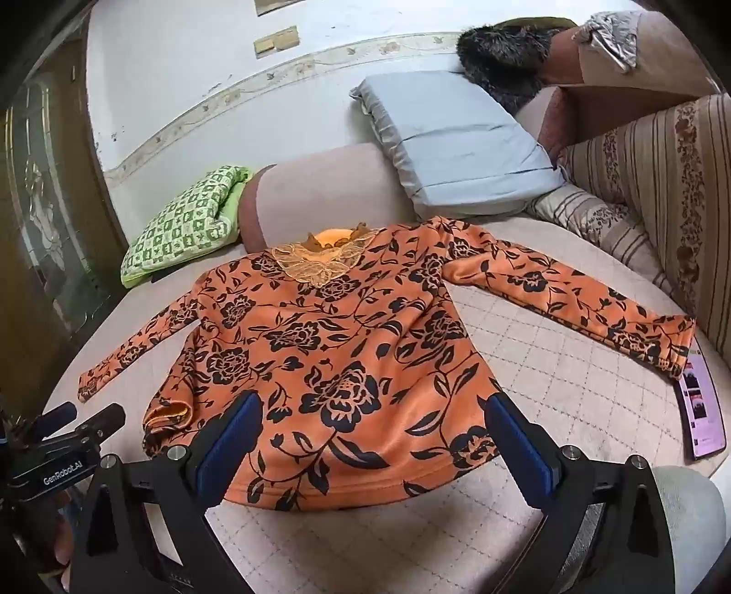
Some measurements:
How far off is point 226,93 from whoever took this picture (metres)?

0.752 m

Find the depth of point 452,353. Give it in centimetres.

24.1 cm

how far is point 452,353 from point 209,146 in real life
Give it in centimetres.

123.1 cm

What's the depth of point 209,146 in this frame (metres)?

0.889 m

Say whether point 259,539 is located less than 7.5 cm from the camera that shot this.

nope

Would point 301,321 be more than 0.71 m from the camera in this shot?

nope

